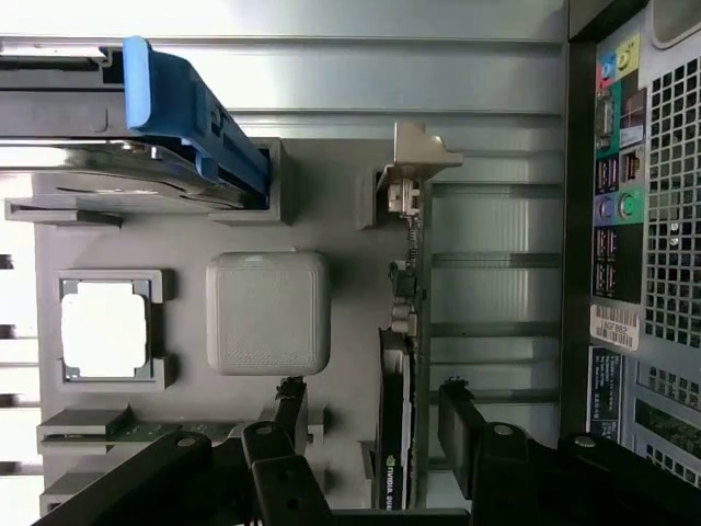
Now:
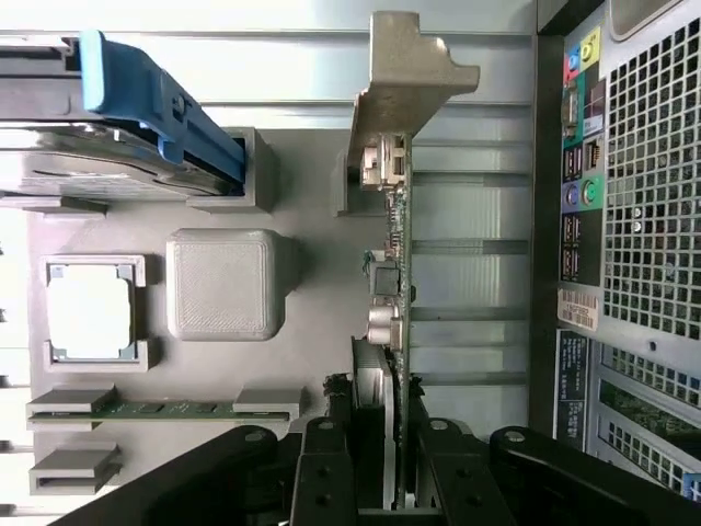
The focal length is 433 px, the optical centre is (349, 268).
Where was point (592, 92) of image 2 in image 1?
[629, 102]
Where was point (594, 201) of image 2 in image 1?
[632, 214]
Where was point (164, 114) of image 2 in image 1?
[206, 129]
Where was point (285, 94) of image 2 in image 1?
[306, 103]
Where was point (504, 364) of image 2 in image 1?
[532, 381]
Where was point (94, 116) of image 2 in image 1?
[134, 133]
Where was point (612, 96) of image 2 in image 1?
[655, 106]
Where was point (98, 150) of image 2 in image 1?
[130, 168]
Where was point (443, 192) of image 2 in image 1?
[466, 203]
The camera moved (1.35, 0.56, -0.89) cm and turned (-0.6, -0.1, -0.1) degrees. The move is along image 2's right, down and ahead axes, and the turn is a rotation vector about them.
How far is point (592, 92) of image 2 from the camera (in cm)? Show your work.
Same point in image 1: (629, 102)
Lens distortion: small
Without the rotation = (629, 102) rotated by (0.6, 0.1, 0.1) degrees = (632, 97)
Disparity in x = 632 - 592 = 40 px
Pixels from centre = 632 - 349 = 283 px
Depth = (focal length × move right - pixels from centre × move ahead) / disparity = (433 × 1.35 - 283 × (-0.89)) / 40 = (584.55 - (-251.87)) / 40 = 836.42 / 40 = 20.9 cm
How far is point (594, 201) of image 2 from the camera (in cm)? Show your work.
Same point in image 1: (632, 214)
Lens distortion: small
Without the rotation = (632, 214) rotated by (0.6, 0.1, 0.1) degrees = (634, 210)
Disparity in x = 634 - 594 = 40 px
Pixels from centre = 634 - 349 = 285 px
Depth = (focal length × move right - pixels from centre × move ahead) / disparity = (433 × 1.35 - 285 × (-0.89)) / 40 = (584.55 - (-253.65)) / 40 = 838.2 / 40 = 21.0 cm
